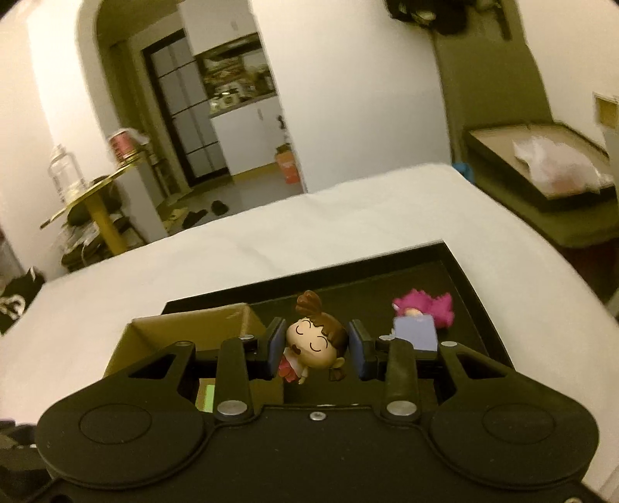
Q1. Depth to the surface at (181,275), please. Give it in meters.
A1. 0.519 m

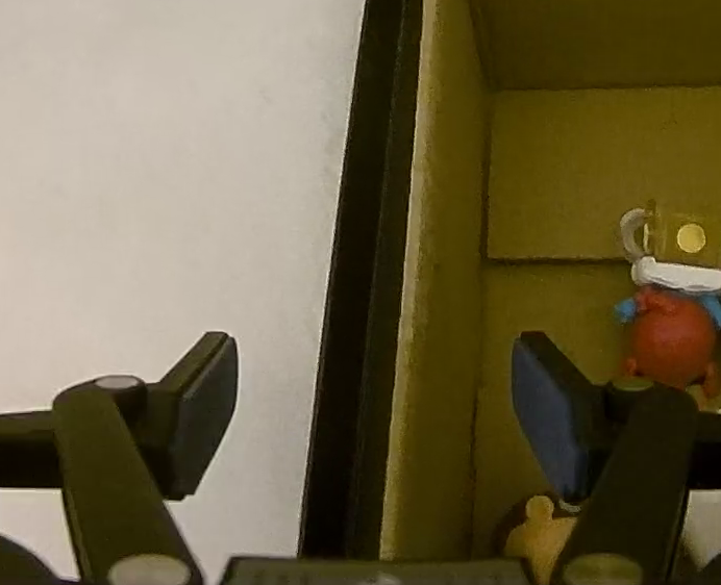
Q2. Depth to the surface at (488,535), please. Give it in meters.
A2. 0.214 m

